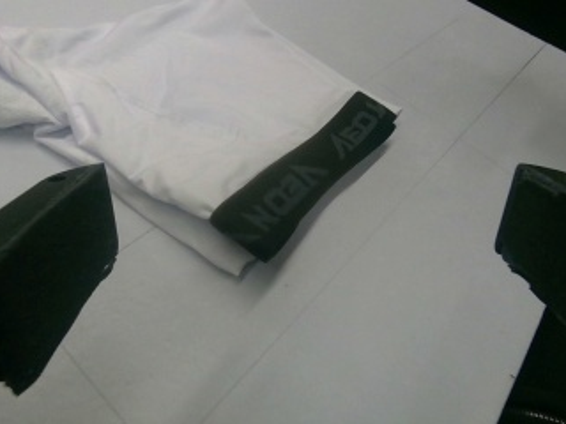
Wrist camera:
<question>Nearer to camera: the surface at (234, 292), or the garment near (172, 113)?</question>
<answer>The surface at (234, 292) is nearer the lens.</answer>
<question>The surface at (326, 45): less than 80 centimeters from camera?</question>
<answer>yes</answer>
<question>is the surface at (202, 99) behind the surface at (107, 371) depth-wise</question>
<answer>yes</answer>
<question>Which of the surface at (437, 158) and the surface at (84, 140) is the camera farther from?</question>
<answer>That would be the surface at (437, 158).</answer>
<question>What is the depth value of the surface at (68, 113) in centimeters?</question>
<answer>It's about 23.3 centimeters away.</answer>
